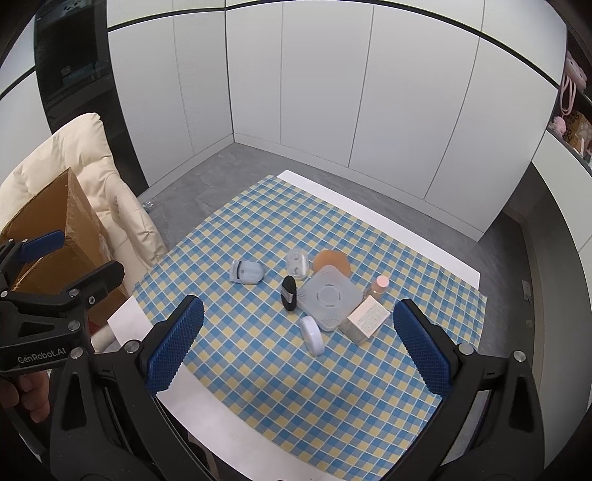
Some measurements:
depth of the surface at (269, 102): 121.0 cm
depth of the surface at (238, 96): 128.1 cm
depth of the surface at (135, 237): 37.3 cm
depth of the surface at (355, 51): 77.4 cm
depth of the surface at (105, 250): 35.6 cm
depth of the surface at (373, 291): 32.4 cm
